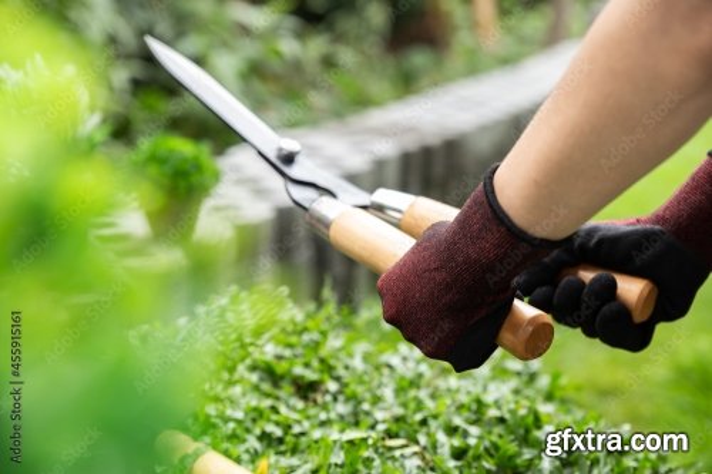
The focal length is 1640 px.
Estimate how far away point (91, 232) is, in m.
0.815
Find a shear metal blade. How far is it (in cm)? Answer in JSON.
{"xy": [257, 130], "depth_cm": 140.5}
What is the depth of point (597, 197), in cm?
111.3
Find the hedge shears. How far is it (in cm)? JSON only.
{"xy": [372, 211], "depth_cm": 140.7}
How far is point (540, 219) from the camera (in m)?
1.136
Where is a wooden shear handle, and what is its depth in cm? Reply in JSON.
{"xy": [628, 285], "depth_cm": 128.2}
